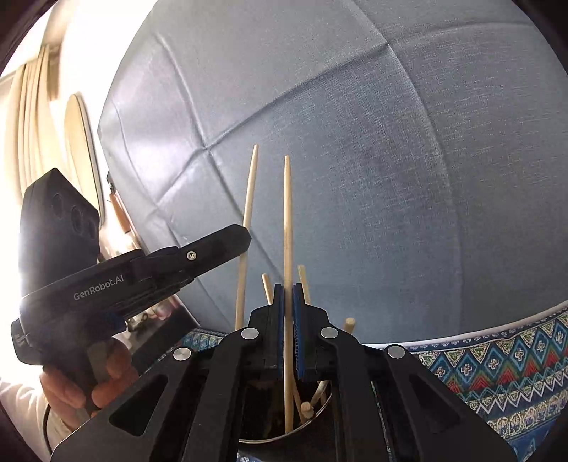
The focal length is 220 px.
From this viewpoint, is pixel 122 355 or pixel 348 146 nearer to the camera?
pixel 122 355

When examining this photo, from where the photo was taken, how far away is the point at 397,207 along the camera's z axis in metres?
0.16

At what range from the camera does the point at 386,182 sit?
154mm

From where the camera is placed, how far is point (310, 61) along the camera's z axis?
0.433ft

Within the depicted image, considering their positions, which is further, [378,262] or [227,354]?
[378,262]

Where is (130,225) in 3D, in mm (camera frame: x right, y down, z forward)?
(-395, -28, 464)

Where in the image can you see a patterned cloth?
[497,366]

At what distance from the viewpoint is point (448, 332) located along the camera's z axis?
187mm

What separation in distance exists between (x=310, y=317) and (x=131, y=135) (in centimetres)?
41.5

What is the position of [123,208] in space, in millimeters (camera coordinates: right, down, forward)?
(-412, -74, 450)

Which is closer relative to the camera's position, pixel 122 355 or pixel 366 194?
pixel 122 355

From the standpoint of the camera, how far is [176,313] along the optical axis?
515 mm

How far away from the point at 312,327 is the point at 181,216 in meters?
0.29

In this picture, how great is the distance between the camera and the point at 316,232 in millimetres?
209

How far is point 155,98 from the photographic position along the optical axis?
0.23m

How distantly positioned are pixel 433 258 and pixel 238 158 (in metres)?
0.21

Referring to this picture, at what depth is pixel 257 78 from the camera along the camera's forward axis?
0.519 ft
